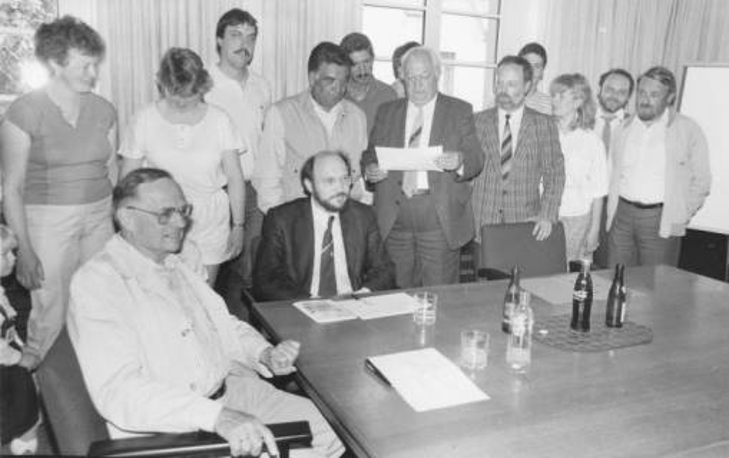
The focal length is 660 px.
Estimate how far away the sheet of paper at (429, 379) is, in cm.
182.6
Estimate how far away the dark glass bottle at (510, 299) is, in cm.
234.2
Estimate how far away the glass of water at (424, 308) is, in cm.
231.2
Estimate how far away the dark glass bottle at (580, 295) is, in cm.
227.3
